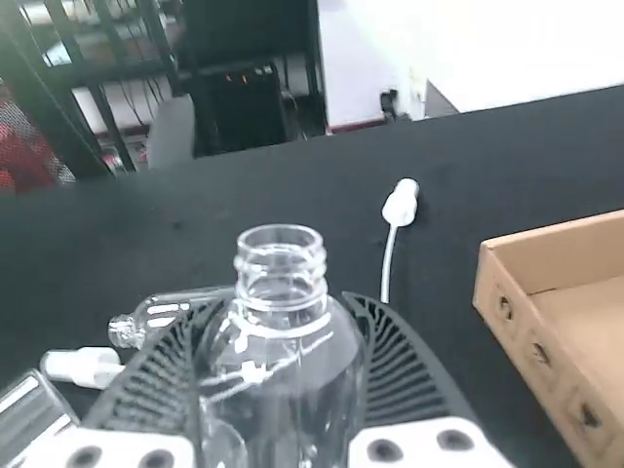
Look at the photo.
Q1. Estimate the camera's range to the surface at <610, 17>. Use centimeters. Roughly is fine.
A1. About 59cm from the camera.

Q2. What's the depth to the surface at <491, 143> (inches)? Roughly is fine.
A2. 14in from the camera.

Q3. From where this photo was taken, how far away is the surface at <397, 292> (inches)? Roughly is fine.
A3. Looks like 11in.

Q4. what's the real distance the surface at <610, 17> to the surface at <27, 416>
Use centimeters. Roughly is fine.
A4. Roughly 76cm.

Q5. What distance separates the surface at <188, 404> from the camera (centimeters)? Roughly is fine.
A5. 11cm.

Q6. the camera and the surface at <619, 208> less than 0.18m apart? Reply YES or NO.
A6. NO

